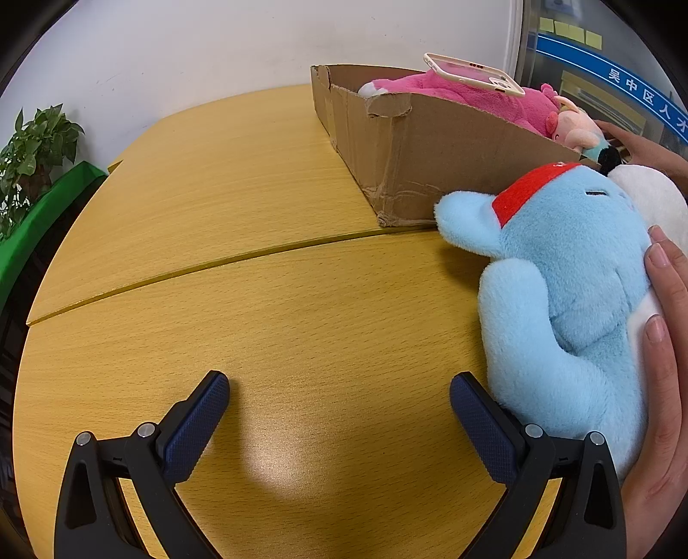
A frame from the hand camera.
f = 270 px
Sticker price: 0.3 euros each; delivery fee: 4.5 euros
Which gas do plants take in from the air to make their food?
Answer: Carbon dioxide
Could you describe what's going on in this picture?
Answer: A hand is by a light blue plush toy with a red band on its head, on a yellowish wooden surface. Behind it is an open box holding a pink plush toy and other items, with a phone case resting on top. A leafy green plant stands off to the left, and the two gripper fingers reach in from the bottom.
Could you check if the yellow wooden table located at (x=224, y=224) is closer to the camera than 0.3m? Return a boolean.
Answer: True
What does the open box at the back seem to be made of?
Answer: It seems to be made of brown cardboard.
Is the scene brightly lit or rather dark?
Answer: Brightly lit
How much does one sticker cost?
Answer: 0.3 euros
